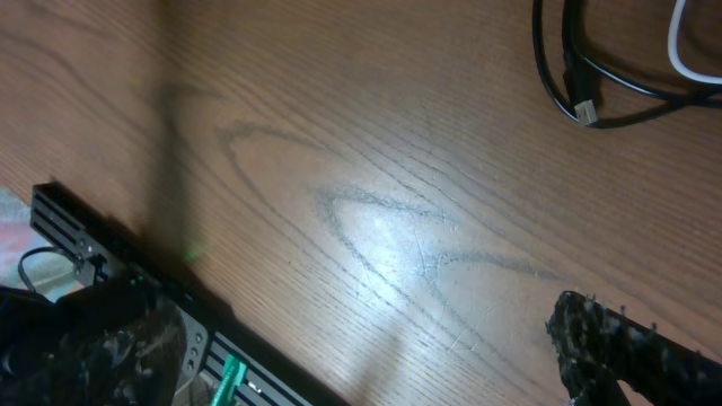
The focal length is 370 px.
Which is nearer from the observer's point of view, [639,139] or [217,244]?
[639,139]

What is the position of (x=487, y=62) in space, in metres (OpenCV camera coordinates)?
(0.083, -0.088, 0.232)

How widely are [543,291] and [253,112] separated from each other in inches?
10.31

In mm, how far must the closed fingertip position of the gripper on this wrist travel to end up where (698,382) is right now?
66

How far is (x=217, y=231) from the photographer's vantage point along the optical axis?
354 millimetres

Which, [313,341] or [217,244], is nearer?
[313,341]

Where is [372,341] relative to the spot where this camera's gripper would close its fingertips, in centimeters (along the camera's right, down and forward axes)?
(1.3, 8.2, 21.1)

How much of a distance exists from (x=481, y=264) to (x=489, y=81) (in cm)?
12.4

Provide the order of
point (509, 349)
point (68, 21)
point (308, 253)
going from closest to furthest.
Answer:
1. point (509, 349)
2. point (308, 253)
3. point (68, 21)

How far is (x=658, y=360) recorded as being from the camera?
0.211 feet

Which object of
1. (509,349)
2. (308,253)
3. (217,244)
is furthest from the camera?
(217,244)

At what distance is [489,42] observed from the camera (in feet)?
0.753

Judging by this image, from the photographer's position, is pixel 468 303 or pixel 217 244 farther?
pixel 217 244

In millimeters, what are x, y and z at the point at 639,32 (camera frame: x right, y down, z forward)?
(155, -93, 199)

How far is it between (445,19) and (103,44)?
1.138 feet

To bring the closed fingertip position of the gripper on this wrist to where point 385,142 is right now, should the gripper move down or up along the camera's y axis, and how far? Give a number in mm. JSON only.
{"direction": "up", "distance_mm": 78}

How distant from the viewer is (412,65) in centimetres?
25.1

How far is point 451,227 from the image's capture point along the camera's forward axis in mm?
261

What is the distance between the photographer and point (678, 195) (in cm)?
20.5

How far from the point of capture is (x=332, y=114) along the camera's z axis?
0.926 ft

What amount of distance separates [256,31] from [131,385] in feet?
0.922

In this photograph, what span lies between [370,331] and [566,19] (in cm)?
25.7

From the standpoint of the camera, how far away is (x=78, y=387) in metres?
0.065

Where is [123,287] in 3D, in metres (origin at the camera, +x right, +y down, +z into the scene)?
(-0.234, 0.086, 0.362)

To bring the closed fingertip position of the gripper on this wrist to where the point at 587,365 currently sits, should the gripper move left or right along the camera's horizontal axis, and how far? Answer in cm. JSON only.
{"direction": "right", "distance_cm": 4.7}

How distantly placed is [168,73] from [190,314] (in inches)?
9.11

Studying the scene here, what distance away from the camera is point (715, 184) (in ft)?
0.650
